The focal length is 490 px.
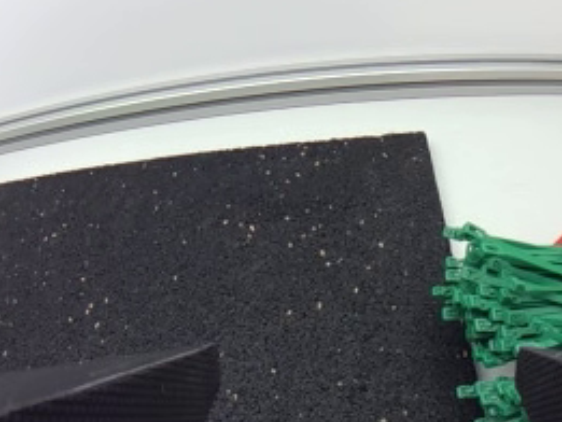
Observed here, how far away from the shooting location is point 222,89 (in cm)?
57.2

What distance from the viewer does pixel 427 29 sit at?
53.6 centimetres

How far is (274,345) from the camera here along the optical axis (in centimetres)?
36.2

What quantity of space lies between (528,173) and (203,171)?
335 millimetres

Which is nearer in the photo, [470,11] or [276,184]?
[276,184]

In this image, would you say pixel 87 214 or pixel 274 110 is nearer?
pixel 87 214

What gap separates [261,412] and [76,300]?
211 millimetres

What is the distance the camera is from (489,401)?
0.239 meters

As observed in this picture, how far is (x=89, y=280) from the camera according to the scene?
0.439 metres

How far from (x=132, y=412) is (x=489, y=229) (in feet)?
1.284

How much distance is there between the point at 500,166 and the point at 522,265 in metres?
0.211

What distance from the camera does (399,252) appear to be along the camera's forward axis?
39.8 cm

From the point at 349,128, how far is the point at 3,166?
491mm

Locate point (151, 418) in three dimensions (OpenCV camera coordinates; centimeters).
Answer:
(-2.7, 4.1, 9.0)

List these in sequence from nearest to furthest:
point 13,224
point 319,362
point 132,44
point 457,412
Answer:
point 457,412 → point 319,362 → point 13,224 → point 132,44

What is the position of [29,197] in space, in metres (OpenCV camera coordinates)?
(-0.310, -0.019, 0.543)

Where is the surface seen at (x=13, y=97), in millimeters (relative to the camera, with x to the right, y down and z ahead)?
(-400, -165, 632)

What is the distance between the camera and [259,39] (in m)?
0.563

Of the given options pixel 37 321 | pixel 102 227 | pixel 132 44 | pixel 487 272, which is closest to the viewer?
pixel 487 272

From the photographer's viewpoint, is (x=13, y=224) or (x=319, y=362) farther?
(x=13, y=224)

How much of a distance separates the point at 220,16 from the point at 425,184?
0.306 m

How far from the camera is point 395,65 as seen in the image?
0.551m

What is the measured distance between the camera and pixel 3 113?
651 mm
